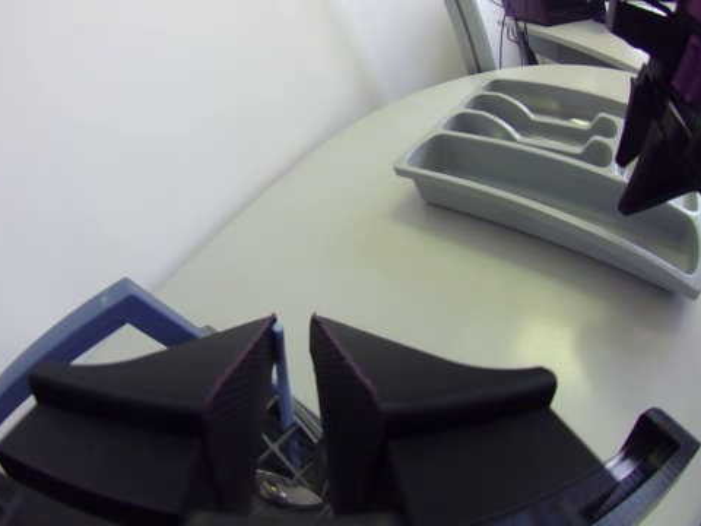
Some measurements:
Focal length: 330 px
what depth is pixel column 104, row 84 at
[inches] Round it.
around 14 inches
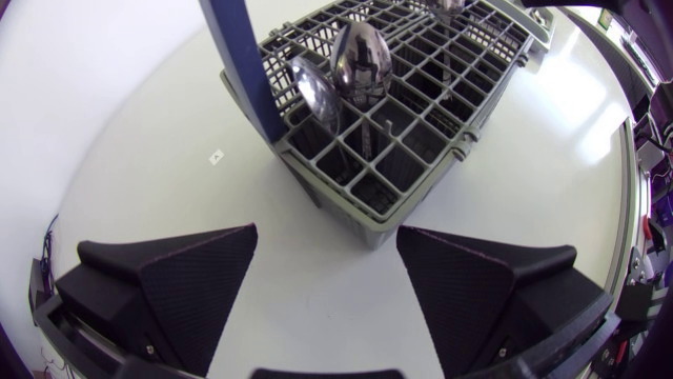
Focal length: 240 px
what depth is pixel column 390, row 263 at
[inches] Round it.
around 7 inches
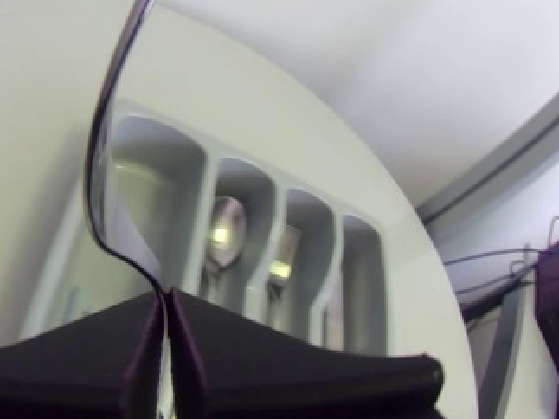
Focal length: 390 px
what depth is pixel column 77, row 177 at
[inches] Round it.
around 11 inches
